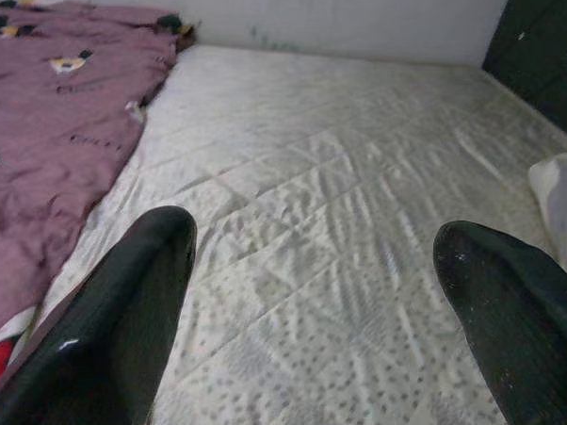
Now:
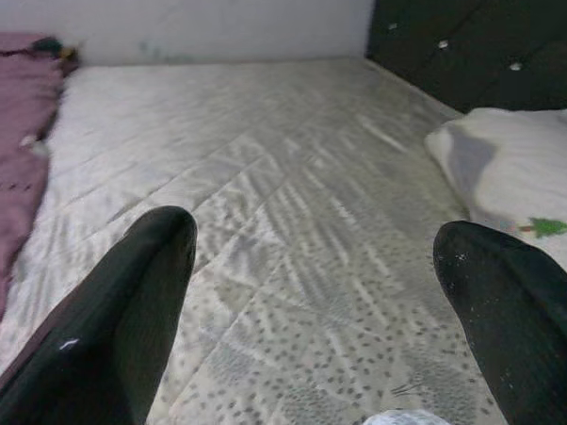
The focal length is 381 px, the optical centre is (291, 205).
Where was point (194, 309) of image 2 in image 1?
[229, 293]
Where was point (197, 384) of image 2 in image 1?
[210, 367]
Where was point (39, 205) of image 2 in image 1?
[124, 165]
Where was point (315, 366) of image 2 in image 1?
[331, 385]
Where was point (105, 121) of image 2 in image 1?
[201, 97]
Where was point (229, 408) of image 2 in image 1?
[233, 401]
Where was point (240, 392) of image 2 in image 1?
[248, 388]
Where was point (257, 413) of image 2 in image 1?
[258, 414]
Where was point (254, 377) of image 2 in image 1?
[266, 378]
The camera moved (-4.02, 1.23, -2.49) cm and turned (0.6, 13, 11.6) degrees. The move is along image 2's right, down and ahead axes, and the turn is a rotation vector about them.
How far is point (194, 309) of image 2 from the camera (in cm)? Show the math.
In image 1: (229, 293)
Lens distortion: small
Without the rotation = (229, 293) rotated by (-0.6, -13, -11.6) degrees = (157, 323)
Parallax in x = 157 - 194 = -37 px
Pixels from centre = 157 - 291 = -134 px
Depth = (focal length * move right - pixels from centre * move ahead) / parallax = (381 * (-4.02) - (-134) * (-2.49)) / (-37) = (-1531.62 - 333.66) / (-37) = -1865.28 / (-37) = 50.4 cm
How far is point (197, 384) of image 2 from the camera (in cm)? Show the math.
In image 1: (210, 367)
Lens distortion: small
Without the rotation = (210, 367) rotated by (-0.6, -13, -11.6) degrees = (152, 406)
Parallax in x = 152 - 197 = -45 px
Pixels from centre = 152 - 291 = -139 px
Depth = (focal length * move right - pixels from centre * move ahead) / parallax = (381 * (-4.02) - (-139) * (-2.49)) / (-45) = (-1531.62 - 346.11) / (-45) = -1877.73 / (-45) = 41.7 cm
